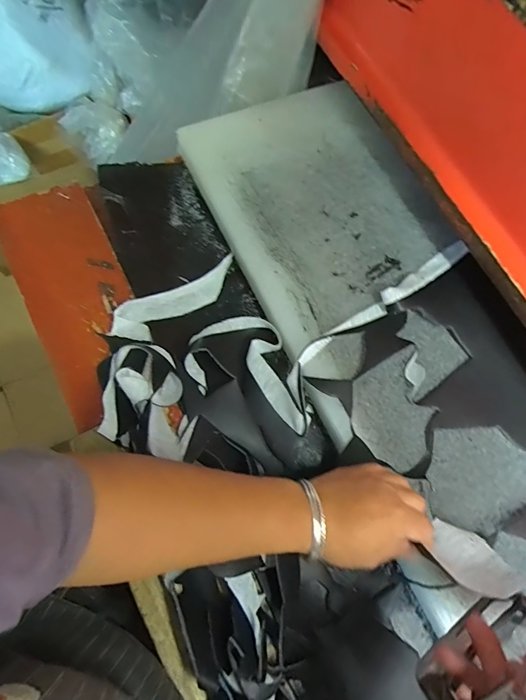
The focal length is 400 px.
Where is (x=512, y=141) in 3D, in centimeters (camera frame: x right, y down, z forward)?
(23.7, -19.8, 37.7)

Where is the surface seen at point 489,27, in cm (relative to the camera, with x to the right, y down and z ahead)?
(20.3, -29.0, 35.6)

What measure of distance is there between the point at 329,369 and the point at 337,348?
0.025m

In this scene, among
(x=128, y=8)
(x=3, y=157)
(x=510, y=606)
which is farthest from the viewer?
(x=3, y=157)

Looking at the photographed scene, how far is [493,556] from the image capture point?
0.362 meters

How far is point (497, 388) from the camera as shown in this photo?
1.472ft

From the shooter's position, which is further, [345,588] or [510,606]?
[345,588]

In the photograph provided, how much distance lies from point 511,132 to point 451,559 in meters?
0.402

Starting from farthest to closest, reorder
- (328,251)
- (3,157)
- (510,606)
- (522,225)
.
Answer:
(3,157) > (328,251) > (522,225) > (510,606)

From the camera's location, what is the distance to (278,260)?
47.3cm

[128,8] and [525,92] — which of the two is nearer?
[525,92]

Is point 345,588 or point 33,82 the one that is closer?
point 345,588

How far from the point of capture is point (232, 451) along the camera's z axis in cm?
42.3

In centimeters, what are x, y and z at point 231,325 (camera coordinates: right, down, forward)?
(-3.7, -2.9, 46.7)

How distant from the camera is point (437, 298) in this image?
0.473m

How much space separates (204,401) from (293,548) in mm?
178

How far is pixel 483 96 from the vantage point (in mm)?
385

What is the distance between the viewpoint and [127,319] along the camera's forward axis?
1.420ft

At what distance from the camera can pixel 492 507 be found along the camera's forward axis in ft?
1.360

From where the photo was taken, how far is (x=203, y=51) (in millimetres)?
592

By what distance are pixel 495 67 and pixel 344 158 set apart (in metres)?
0.190

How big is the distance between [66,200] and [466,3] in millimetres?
455

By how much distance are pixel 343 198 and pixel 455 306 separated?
195 millimetres
